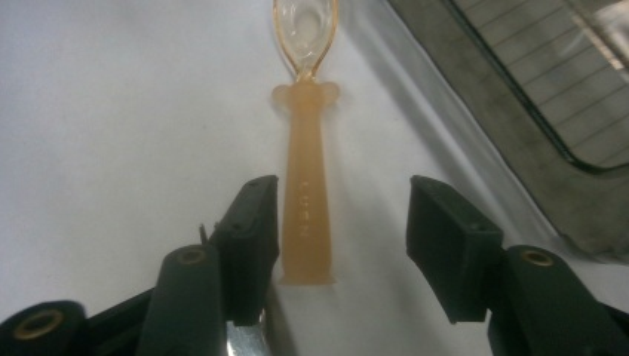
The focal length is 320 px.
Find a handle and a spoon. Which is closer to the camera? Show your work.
Handle: pixel (306, 245), depth ~ 11.3 cm
Spoon: pixel (304, 18), depth ~ 14.7 cm
Depths: 11.3 < 14.7
Closer to the camera: handle
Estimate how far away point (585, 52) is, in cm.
13.2
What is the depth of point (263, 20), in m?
0.149
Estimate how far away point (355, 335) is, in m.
0.121
